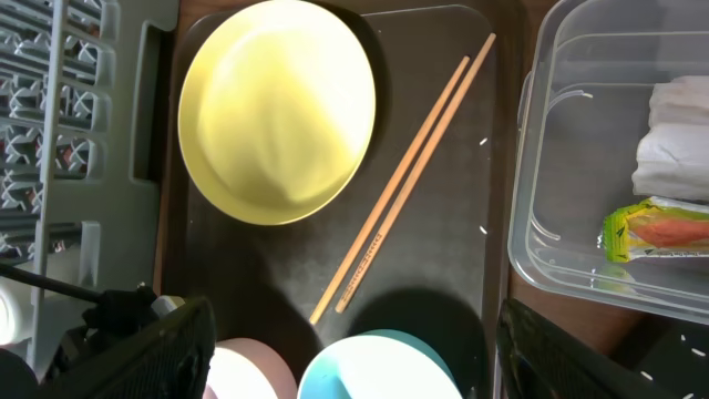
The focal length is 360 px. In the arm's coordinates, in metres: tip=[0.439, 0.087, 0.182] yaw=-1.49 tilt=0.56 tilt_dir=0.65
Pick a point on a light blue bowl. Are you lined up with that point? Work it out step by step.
Light blue bowl: at (321, 382)
Going straight down, the gripper lands at: (431, 251)
Gap right in the image ≈ -0.078 m
Gap up in the image ≈ -0.100 m
Image right, in the arm's axes = (cos(yaw), sin(yaw)) = (cos(-1.49), sin(-1.49)) = (0.081, -0.997)
Image up, in the arm's axes = (-sin(yaw), cos(yaw)) = (0.997, 0.081)
Move = gap right × image right + gap up × image up = -0.078 × (0.081, -0.997) + (-0.100) × (0.997, 0.081) = (-0.106, 0.070) m
Goal = tip + move = (0.439, 0.087) + (-0.106, 0.070) = (0.333, 0.157) m
Length of the move = √((-0.106)² + 0.070²) = 0.127 m
Lined up (within 0.02 m)? 0.127 ≥ 0.02, so no
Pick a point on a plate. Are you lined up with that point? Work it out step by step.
Plate: at (277, 111)
Going straight down, the gripper lands at: (431, 251)
Gap right in the image ≈ -0.132 m
Gap up in the image ≈ 0.117 m
Image right, in the arm's axes = (cos(yaw), sin(yaw)) = (cos(-1.49), sin(-1.49)) = (0.081, -0.997)
Image up, in the arm's axes = (-sin(yaw), cos(yaw)) = (0.997, 0.081)
Move = gap right × image right + gap up × image up = -0.132 × (0.081, -0.997) + 0.117 × (0.997, 0.081) = (0.106, 0.141) m
Goal = tip + move = (0.439, 0.087) + (0.106, 0.141) = (0.545, 0.228) m
Length of the move = √(0.106² + 0.141²) = 0.176 m
Lined up (within 0.02 m)? 0.176 ≥ 0.02, so no
